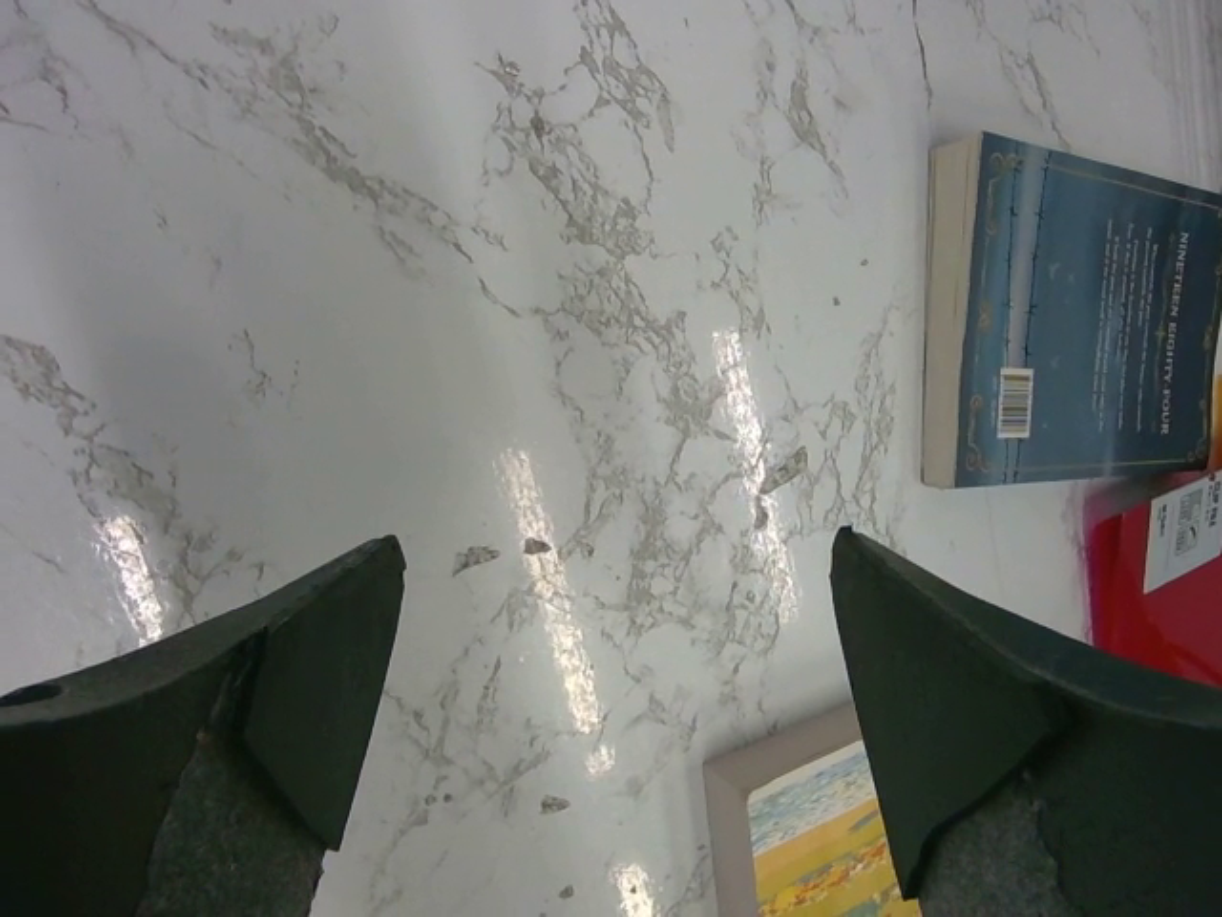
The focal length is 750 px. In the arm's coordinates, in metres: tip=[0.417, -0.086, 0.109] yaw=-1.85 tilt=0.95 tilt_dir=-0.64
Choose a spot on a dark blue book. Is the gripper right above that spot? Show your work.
Dark blue book: pixel (1075, 285)
Where the gripper would land: (480, 517)
Error right in the picture ≈ 0.273 m
Error up in the picture ≈ 0.095 m
Picture right, in the arm's axes = (cos(yaw), sin(yaw)) = (cos(-1.85), sin(-1.85)) = (-0.276, -0.961)
Picture up, in the arm's axes = (-sin(yaw), cos(yaw)) = (0.961, -0.276)
Move = error right × picture right + error up × picture up = 0.273 × (-0.276, -0.961) + 0.095 × (0.961, -0.276) = (0.016, -0.289) m
Goal = tip + move = (0.417, -0.086) + (0.016, -0.289) = (0.433, -0.375) m
Length of the move = √(0.016² + (-0.289)²) = 0.289 m
Lined up (within 0.02 m)? 0.289 ≥ 0.02, so no
